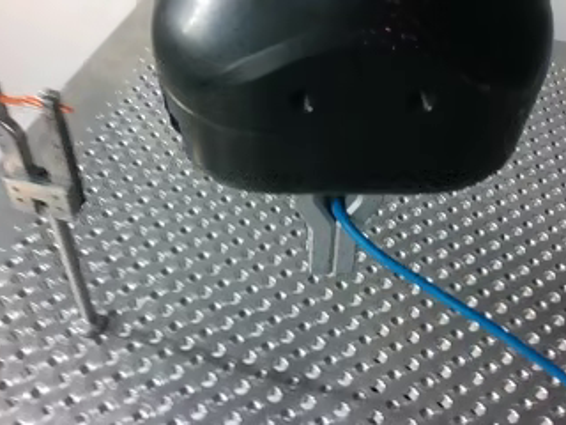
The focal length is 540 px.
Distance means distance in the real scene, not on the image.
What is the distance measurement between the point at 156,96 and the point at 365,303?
28.8 cm

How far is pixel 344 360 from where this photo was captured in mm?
335

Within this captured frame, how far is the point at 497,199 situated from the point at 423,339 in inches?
6.58

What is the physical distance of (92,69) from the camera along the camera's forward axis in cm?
53.7

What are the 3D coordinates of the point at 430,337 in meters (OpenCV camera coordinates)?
(0.097, 0.082, 0.352)

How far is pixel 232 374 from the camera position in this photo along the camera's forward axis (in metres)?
0.322

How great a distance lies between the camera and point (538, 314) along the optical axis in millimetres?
373

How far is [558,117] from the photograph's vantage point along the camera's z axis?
21.80 inches

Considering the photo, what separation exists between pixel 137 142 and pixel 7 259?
0.484ft

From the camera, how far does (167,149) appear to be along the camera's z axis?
46.3 centimetres

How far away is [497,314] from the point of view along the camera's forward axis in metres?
0.370

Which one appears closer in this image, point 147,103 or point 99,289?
point 99,289

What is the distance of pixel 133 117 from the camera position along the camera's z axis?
0.489m

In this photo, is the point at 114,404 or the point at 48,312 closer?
the point at 114,404

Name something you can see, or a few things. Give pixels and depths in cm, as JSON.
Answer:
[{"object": "post", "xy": [69, 257], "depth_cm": 28.8}, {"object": "forked clip", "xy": [29, 151], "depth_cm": 24.3}]

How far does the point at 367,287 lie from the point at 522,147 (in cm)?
24.3

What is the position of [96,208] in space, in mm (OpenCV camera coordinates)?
(-141, -3, 408)

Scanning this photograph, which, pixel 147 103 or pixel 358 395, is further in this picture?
pixel 147 103
